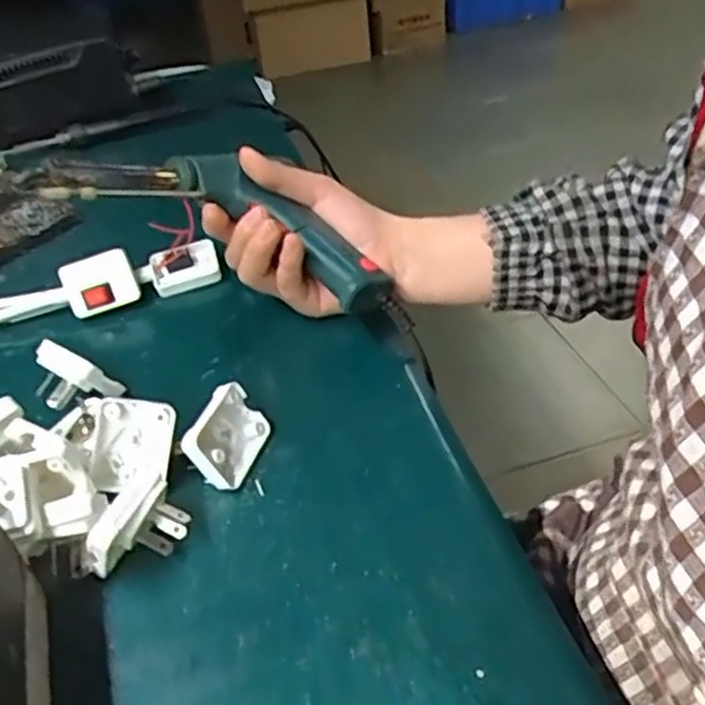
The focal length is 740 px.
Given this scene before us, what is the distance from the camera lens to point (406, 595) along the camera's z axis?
1.077 feet

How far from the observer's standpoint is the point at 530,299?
1.538ft

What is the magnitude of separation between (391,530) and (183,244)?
29.0cm

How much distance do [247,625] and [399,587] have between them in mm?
69

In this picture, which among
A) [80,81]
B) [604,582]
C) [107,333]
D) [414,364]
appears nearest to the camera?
[604,582]

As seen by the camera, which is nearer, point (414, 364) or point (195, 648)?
point (195, 648)

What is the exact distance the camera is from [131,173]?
0.43m

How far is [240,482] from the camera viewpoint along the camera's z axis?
388 mm

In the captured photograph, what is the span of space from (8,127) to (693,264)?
73.6 cm

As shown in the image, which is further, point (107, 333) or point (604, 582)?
point (107, 333)

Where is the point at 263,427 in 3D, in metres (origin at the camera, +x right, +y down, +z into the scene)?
(-0.049, 0.042, 0.412)

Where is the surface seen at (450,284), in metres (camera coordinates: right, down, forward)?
(0.064, -0.044, 0.482)

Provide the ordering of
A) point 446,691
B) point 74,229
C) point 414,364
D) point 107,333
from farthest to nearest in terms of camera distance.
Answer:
point 74,229 → point 107,333 → point 414,364 → point 446,691

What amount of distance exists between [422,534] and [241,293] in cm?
23.3

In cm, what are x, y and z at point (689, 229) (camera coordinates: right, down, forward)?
(11.8, -4.3, 26.0)

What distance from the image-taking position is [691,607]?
0.25m

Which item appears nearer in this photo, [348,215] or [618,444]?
[348,215]

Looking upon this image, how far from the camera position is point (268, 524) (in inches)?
14.40

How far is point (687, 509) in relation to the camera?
0.24 m

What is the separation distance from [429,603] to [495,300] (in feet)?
0.69

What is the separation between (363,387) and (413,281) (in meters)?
0.08

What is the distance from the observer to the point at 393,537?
354mm

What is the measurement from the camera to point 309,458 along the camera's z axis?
1.303ft
